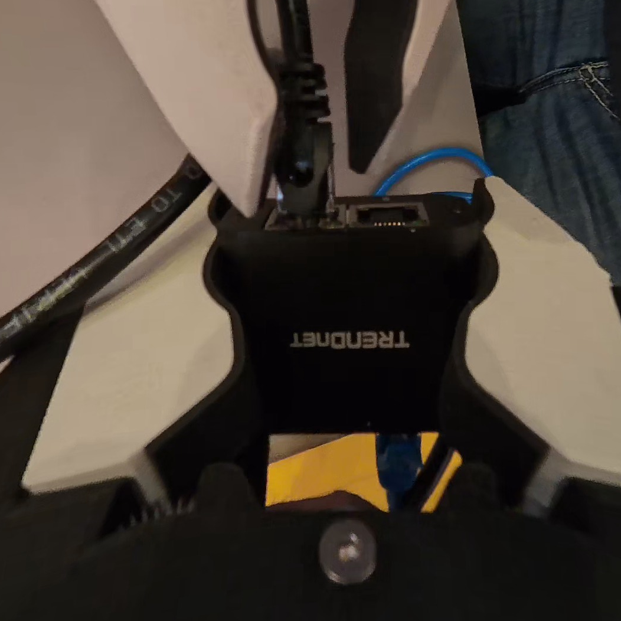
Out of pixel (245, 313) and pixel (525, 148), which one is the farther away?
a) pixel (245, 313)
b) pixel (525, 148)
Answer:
b
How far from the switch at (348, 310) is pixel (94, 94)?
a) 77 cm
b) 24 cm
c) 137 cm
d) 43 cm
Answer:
b
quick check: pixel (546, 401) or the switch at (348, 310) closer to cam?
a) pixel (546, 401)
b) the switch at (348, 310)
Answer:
a
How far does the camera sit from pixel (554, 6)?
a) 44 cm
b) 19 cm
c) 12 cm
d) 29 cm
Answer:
d
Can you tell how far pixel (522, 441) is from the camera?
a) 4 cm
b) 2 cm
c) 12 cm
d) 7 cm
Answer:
d
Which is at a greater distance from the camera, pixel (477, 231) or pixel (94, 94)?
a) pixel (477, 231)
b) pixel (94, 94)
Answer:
b
